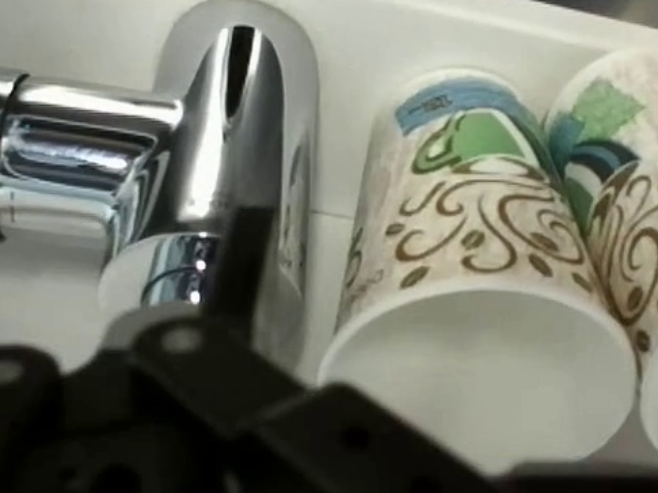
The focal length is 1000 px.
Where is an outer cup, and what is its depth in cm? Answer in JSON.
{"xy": [483, 342], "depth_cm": 32.1}
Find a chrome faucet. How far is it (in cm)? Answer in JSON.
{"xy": [0, 155], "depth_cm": 26.3}
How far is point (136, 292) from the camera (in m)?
0.249
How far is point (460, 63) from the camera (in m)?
0.339
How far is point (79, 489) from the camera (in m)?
0.111
